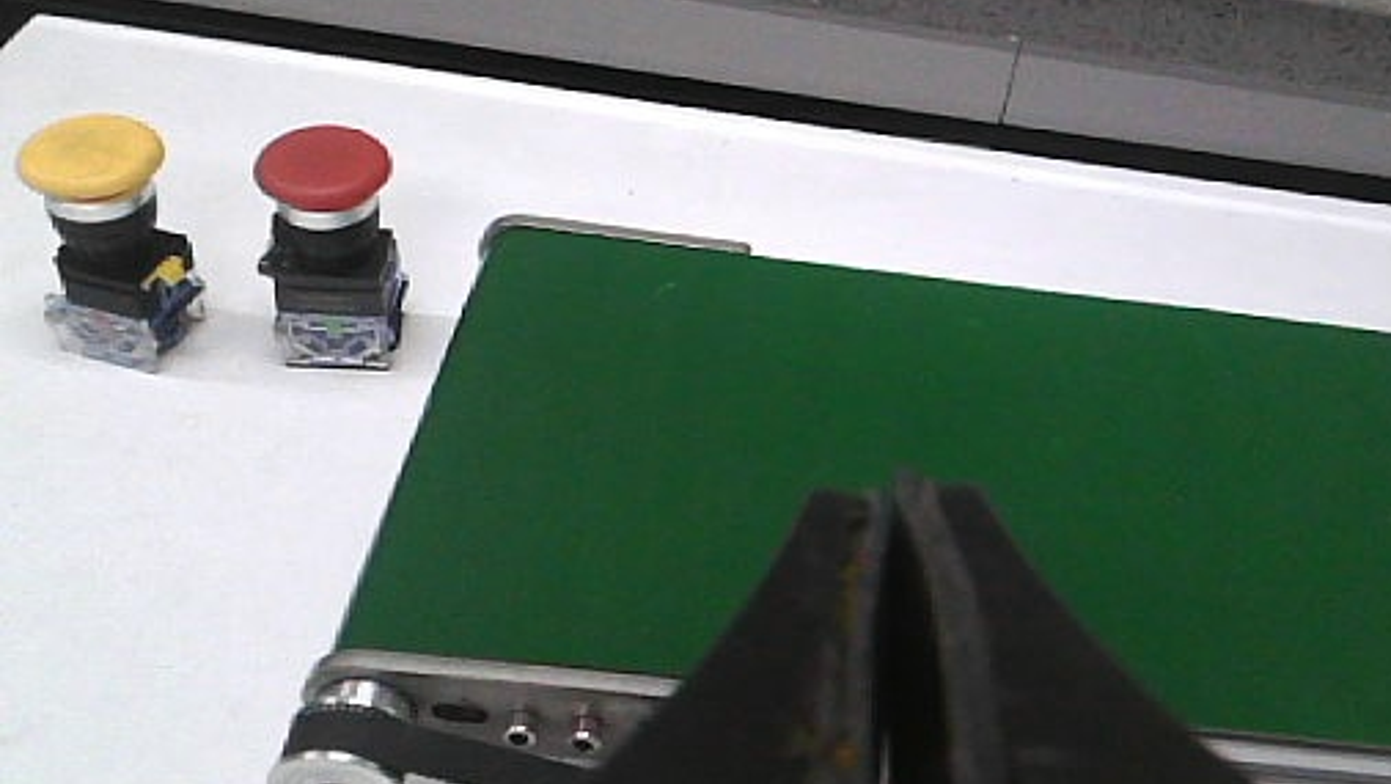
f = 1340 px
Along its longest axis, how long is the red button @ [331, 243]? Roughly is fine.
That's around 8 cm.
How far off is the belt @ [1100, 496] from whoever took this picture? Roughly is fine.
Estimated at 36 cm.
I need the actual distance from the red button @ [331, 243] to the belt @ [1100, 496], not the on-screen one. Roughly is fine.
It's about 24 cm.
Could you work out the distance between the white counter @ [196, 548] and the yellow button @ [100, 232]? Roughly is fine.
About 10 cm apart.
